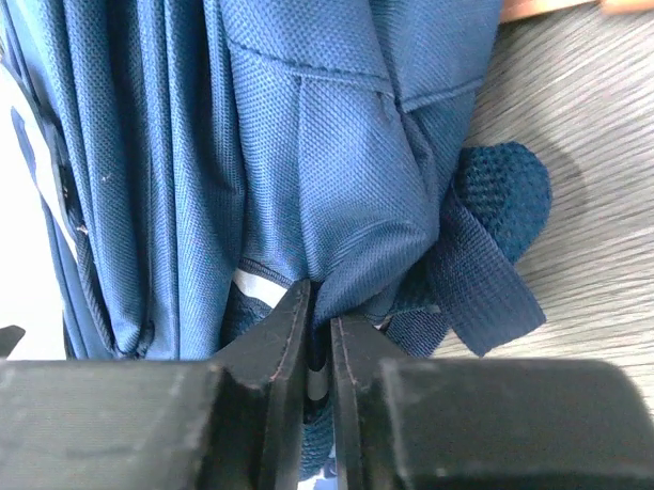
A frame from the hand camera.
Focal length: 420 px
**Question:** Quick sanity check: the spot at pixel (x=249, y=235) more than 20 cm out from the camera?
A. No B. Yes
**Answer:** A

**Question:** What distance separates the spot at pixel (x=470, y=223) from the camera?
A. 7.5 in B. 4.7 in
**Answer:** B

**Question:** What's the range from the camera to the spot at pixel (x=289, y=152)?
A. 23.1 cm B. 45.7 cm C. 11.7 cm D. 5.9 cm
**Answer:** C

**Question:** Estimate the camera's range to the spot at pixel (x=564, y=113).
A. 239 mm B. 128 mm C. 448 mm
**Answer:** B

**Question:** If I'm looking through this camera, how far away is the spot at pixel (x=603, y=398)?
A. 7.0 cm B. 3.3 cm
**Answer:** B

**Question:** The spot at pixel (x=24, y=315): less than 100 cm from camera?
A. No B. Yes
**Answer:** B

